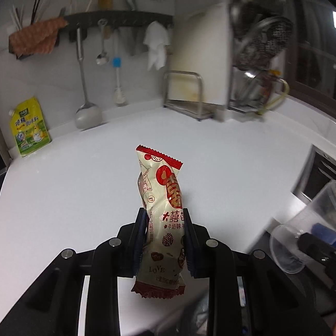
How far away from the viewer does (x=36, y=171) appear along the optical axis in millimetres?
311

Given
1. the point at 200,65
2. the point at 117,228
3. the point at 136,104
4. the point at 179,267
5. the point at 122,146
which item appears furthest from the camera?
the point at 136,104

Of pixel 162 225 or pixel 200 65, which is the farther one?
pixel 200 65

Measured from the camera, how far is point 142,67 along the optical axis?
0.529m

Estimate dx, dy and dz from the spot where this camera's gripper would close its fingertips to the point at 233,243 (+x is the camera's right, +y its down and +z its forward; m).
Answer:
(0.095, 0.063, 0.058)

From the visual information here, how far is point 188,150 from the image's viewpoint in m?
0.375

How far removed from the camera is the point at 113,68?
1.530ft

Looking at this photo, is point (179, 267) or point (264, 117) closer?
point (179, 267)

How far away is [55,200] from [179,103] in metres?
0.557

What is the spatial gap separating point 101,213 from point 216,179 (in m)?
0.213

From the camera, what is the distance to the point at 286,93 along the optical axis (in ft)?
1.652

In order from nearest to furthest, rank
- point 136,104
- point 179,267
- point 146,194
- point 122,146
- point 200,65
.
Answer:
1. point 179,267
2. point 146,194
3. point 122,146
4. point 200,65
5. point 136,104

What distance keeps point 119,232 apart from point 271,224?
23.5 centimetres

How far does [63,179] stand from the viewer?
0.949 feet

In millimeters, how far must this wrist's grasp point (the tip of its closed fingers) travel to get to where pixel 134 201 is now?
131

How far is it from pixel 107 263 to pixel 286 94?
2.657 feet

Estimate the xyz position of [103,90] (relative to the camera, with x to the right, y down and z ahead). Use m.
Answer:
(-0.234, -0.285, 0.493)

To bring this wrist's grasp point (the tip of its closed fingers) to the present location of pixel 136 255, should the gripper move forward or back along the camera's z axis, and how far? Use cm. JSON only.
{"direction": "back", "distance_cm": 5.5}

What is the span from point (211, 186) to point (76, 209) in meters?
0.241

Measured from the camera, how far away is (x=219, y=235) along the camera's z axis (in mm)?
199

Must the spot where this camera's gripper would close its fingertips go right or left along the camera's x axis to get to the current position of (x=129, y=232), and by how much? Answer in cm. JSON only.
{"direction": "left", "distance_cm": 2.0}

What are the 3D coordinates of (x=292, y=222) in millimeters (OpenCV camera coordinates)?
(217, 92, 200)

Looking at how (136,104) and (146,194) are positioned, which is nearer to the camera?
(146,194)

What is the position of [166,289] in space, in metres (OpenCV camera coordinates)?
(0.000, 0.079, 0.082)

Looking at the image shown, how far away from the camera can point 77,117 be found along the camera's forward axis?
17.12 inches

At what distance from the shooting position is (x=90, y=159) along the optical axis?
0.348 metres

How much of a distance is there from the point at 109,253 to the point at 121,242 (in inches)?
0.40
